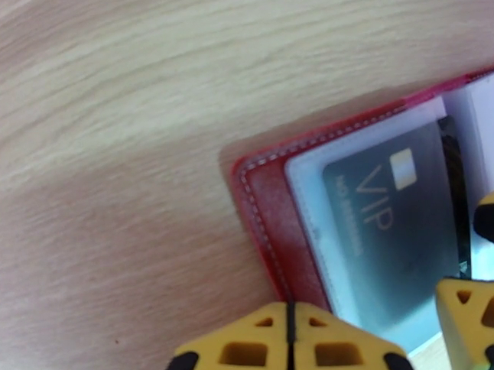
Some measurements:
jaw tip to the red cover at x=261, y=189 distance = 41 mm
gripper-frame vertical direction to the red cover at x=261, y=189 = up
